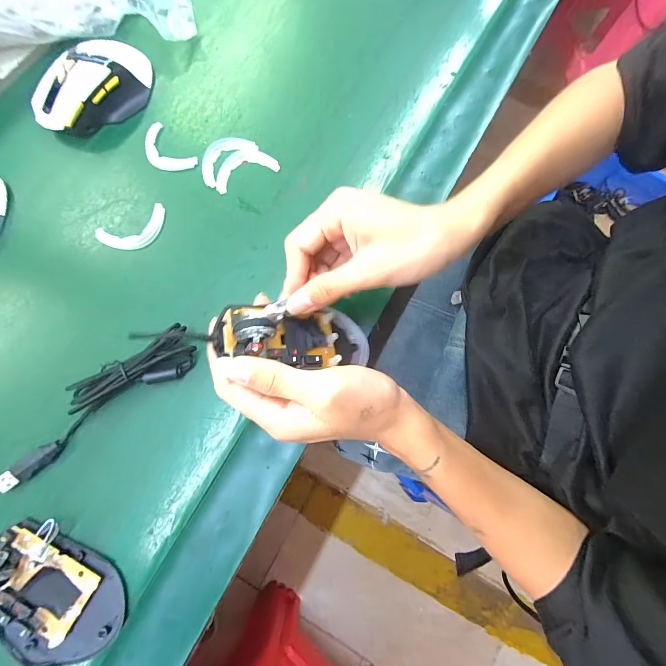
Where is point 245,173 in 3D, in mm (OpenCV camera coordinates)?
(-85, -160, 339)

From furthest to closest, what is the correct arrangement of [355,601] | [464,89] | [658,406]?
1. [355,601]
2. [464,89]
3. [658,406]

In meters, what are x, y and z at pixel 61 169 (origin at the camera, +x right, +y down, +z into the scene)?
(-0.262, -0.160, 0.340)

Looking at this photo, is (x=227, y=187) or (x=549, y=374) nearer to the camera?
(x=549, y=374)

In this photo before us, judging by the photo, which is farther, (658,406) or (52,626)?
(52,626)

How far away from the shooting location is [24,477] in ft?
0.919

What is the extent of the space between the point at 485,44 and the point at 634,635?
52.3 cm

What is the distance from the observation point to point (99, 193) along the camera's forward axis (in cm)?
33.6

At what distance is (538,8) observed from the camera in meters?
0.366

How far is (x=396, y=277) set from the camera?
0.219 metres

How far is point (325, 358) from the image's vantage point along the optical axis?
0.840 ft

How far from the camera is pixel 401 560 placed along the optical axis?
3.000 ft

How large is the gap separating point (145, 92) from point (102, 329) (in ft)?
0.809

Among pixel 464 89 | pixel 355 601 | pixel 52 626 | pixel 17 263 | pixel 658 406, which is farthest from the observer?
pixel 355 601

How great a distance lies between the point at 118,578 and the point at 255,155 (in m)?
0.374

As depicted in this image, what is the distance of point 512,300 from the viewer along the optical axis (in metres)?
0.316

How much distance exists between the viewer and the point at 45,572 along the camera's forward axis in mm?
264

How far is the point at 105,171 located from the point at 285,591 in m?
0.988

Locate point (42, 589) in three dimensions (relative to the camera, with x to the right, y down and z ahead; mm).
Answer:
(-200, 176, 262)

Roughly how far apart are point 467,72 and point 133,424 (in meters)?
0.483

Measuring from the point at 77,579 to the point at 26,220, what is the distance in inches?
11.98

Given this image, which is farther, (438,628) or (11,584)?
(438,628)

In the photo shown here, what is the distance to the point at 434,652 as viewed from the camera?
90.0 centimetres
